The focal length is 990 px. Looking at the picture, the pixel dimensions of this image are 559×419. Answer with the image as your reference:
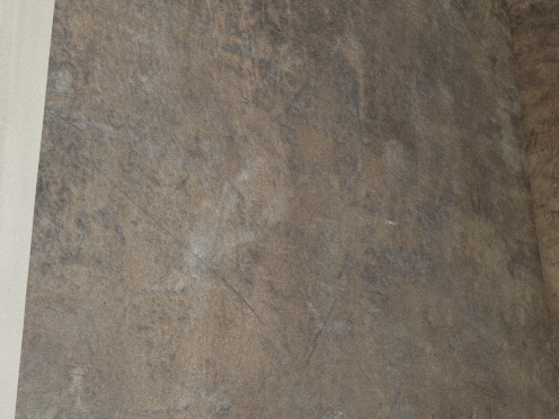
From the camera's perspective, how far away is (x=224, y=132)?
18.1 feet

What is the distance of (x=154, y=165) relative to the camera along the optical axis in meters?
5.07

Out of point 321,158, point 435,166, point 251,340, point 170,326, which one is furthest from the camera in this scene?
point 435,166

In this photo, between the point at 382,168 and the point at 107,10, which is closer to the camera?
the point at 107,10

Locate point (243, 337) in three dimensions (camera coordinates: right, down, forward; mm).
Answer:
(-180, 649, 4998)

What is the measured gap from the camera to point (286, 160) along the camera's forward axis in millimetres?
5759

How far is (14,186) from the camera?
427 centimetres

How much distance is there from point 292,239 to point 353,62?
61.7 inches

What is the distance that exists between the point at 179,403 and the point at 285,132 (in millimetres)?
1931

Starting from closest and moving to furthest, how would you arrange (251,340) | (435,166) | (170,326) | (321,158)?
(170,326)
(251,340)
(321,158)
(435,166)

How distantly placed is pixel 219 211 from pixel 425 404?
168 centimetres

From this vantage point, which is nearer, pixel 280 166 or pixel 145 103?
pixel 145 103

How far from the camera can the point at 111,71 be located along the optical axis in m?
5.13

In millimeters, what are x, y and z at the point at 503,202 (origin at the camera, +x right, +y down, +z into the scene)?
(1555, -40, 7109)

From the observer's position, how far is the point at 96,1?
5.26m

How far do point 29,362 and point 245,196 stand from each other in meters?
1.71

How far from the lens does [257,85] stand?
5.85 m

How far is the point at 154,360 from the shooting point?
457 cm

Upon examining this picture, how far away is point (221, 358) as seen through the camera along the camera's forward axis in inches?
191

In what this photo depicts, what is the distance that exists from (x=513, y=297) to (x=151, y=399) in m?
3.13

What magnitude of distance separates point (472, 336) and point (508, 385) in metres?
0.41

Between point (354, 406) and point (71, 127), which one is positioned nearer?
point (71, 127)

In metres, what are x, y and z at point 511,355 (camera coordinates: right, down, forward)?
(1.49, 0.95, 6.47)
